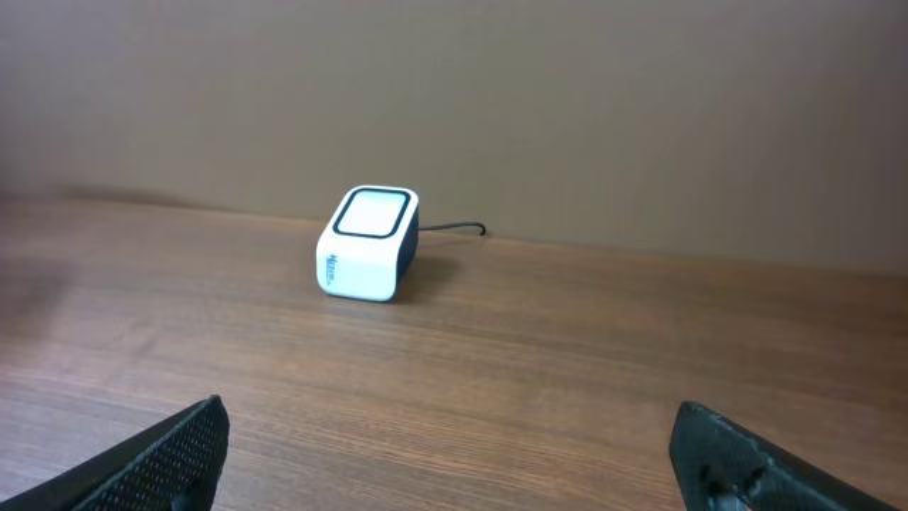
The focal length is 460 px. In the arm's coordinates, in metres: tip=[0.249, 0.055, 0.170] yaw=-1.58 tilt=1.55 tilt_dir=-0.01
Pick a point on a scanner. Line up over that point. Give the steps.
Scanner: pixel (368, 246)
Going straight down, the gripper lands: below the image
Gap right in the image ≈ -0.082 m
Gap up in the image ≈ 0.355 m
Image right, in the arm's axes = (cos(yaw), sin(yaw)) = (cos(-1.58), sin(-1.58)) = (-0.009, -1.000)
Image up, in the arm's axes = (-sin(yaw), cos(yaw)) = (1.000, -0.009)
Move = gap right × image right + gap up × image up = -0.082 × (-0.009, -1.000) + 0.355 × (1.000, -0.009) = (0.356, 0.079) m
New position = tip + move = (0.249, 0.055) + (0.356, 0.079) = (0.605, 0.134) m
Distance to move = √(0.356² + 0.079²) = 0.365 m
Lined up already (within 0.02 m)? 0.365 ≥ 0.02, so no
